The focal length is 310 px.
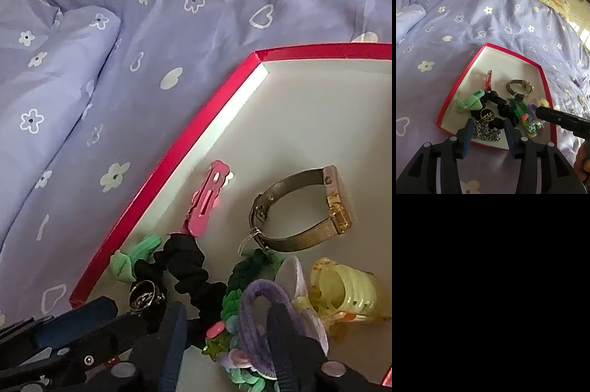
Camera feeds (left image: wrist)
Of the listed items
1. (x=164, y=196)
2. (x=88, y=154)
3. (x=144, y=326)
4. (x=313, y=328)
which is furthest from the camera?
(x=88, y=154)

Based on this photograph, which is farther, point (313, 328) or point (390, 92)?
point (390, 92)

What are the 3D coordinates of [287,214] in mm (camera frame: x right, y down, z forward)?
(55, 11, 184)

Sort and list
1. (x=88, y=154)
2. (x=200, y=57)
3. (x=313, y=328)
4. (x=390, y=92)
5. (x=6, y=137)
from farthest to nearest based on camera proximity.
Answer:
(x=6, y=137), (x=88, y=154), (x=200, y=57), (x=390, y=92), (x=313, y=328)

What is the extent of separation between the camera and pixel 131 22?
54.1 cm

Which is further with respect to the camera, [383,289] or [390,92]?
[390,92]

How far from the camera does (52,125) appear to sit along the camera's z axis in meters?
0.512

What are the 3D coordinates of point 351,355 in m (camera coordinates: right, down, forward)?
(0.068, 0.069, 0.111)

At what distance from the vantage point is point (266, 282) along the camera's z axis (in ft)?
0.437

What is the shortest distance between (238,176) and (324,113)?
0.267 feet

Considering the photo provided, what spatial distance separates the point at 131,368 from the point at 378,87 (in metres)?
0.235

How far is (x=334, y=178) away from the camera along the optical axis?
0.149m

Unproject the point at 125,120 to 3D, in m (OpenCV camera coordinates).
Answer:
(-0.098, -0.105, 0.414)

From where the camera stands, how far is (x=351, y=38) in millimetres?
245

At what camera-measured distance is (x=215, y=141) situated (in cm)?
27.4

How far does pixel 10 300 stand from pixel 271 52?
42.2 centimetres

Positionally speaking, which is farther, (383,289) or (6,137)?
(6,137)

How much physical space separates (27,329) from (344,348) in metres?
0.186

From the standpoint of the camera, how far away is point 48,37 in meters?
0.593

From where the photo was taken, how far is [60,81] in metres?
0.514

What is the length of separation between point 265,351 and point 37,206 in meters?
0.443

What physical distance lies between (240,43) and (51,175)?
36.2 centimetres

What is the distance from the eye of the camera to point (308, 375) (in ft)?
0.237
